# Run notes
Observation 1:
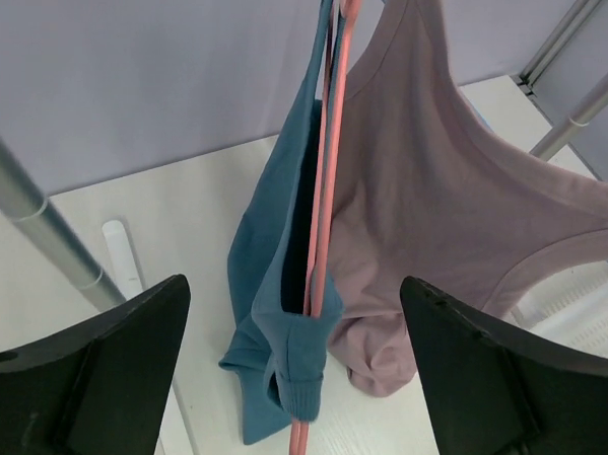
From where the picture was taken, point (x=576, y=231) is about 28.9 centimeters away.
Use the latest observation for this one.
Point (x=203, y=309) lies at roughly 53.7 centimeters from the camera.
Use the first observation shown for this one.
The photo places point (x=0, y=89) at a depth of 42.7 centimeters.
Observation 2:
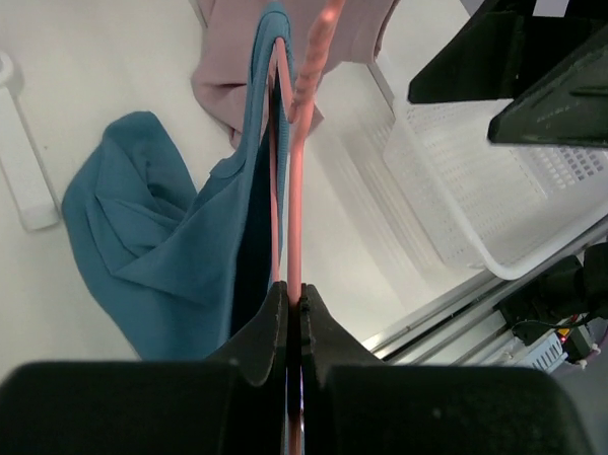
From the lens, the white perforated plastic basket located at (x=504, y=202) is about 63.7 centimeters away.
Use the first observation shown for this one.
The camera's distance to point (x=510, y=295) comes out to 36.6 centimeters.
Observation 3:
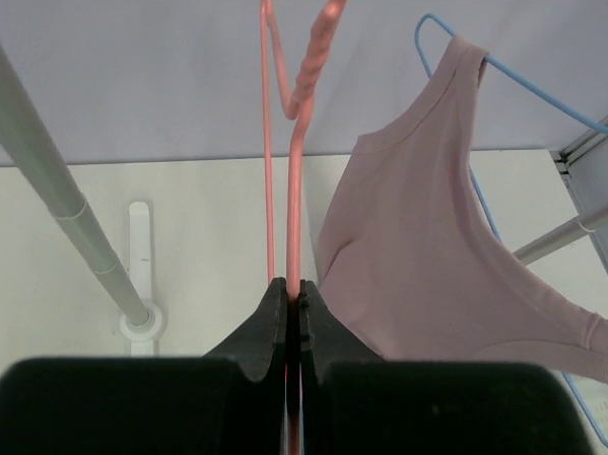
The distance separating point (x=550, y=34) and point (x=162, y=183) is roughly 62.0 centimeters.
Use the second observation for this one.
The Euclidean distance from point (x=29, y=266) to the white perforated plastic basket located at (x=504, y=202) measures 64.9 centimeters.
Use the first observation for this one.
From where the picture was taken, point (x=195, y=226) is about 59.4 centimeters away.
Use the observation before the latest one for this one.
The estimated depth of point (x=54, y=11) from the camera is 48.1 centimeters.
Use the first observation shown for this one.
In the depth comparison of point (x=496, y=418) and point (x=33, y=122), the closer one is point (x=496, y=418).
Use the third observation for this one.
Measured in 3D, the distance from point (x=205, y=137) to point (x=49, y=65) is 22.7 centimeters.
